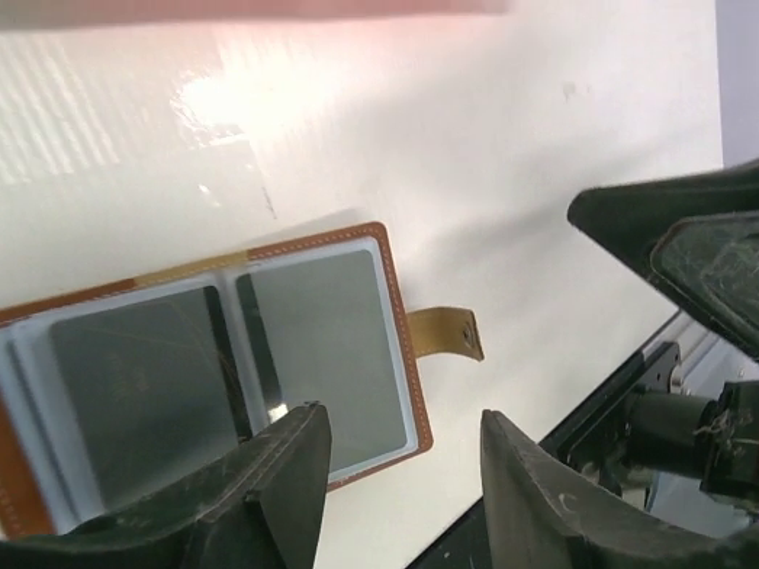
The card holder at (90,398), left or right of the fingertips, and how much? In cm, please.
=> For the card holder at (90,398): 10 cm to the left.
